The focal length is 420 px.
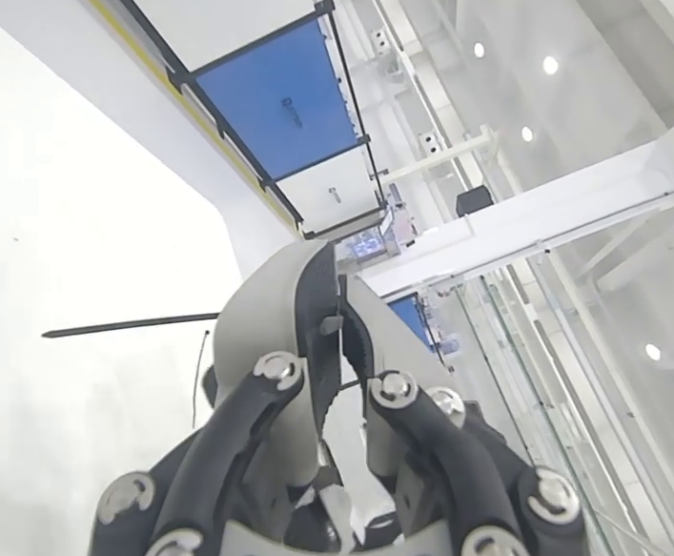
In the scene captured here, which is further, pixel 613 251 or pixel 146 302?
pixel 613 251

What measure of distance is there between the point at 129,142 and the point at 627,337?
182.36 inches

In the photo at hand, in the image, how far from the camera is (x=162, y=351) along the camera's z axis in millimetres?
427

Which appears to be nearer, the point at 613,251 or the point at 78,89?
the point at 78,89

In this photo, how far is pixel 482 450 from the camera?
78 mm

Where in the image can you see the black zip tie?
(134, 323)

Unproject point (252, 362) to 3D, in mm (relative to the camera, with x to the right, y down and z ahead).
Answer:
(-20, 20, 102)

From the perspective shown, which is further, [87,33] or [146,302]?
[87,33]

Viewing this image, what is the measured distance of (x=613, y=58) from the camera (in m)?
3.174

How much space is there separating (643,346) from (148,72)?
4.389m

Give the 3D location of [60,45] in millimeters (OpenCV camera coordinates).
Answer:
(-774, -653, 1126)

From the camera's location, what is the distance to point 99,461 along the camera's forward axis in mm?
313

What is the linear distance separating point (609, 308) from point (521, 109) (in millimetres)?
2101

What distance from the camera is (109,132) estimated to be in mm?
454

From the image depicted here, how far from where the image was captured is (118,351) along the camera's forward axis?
0.368 meters

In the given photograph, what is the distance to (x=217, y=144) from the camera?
2003mm

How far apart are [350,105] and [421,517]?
88.64 inches

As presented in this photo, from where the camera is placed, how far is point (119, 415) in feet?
1.139
